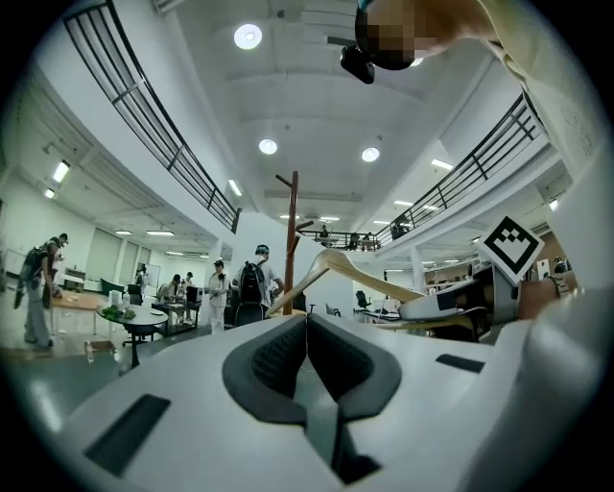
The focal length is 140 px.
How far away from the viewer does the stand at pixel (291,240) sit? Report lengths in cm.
About 59 cm
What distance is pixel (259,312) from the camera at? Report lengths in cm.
About 160 cm
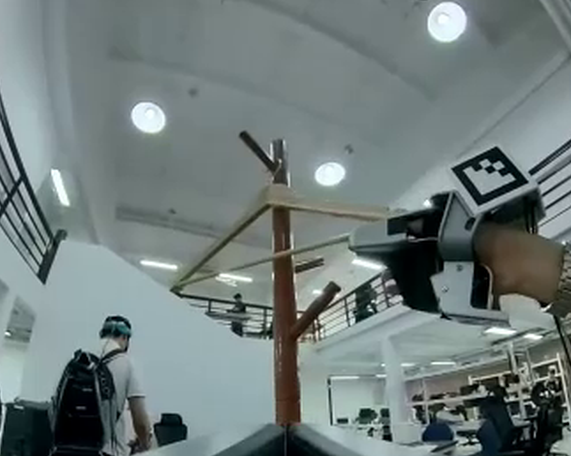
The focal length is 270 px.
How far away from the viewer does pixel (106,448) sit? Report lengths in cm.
About 91 cm
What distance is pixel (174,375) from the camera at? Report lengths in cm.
About 363 cm
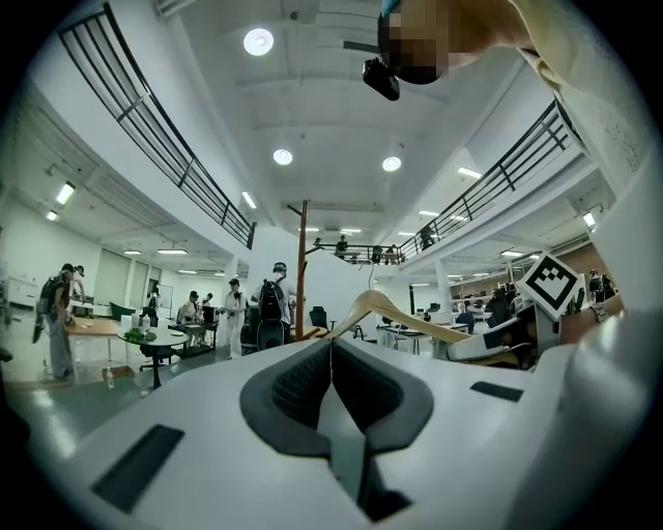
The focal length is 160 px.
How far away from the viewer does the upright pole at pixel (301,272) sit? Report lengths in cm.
About 74 cm
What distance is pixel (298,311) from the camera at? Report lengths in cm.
About 69 cm
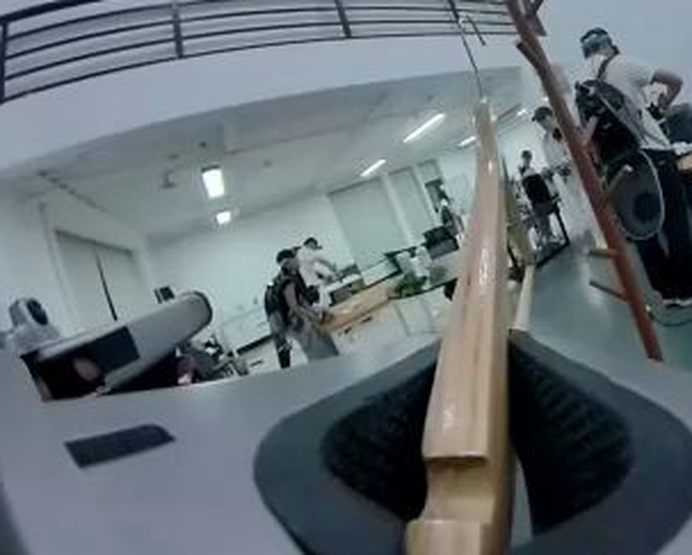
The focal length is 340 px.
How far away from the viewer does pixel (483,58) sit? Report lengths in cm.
About 339 cm
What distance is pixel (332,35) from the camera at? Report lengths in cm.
About 305 cm
